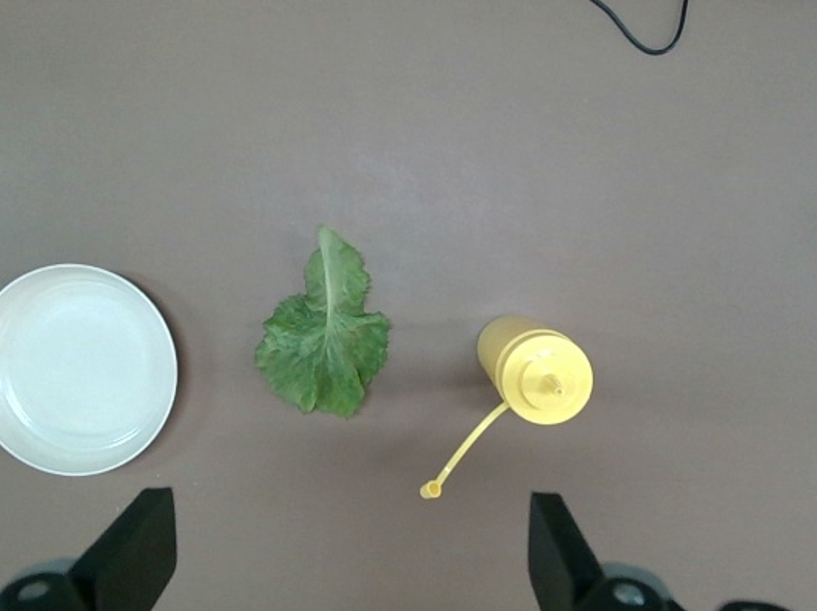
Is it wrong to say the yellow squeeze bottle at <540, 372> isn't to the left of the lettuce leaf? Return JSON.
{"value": "no"}

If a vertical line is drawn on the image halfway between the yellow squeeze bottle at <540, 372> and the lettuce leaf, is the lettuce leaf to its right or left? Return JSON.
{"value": "left"}

